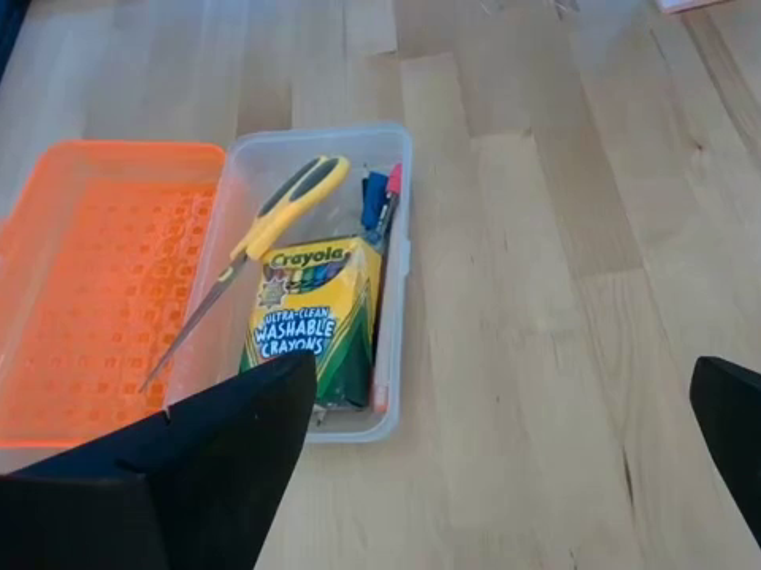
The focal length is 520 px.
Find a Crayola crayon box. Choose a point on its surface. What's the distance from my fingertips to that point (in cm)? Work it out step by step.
Where the fingertips would meet: pixel (505, 380), depth ≈ 11.0 cm
Crayola crayon box: pixel (308, 311), depth ≈ 29.3 cm
Ahead = object depth - fingertip depth = 29.3 - 11.0 = 18.3 cm
Right of the fingertips ≈ -9.5 cm
Down from the fingertips ≈ -0.7 cm
Distance = √(ahead² + right² + down²) = √(18.3² + (-9.5)² + (-0.7)²) = 20.6 cm
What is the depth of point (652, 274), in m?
0.32
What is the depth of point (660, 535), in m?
0.26
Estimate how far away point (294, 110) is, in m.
0.43
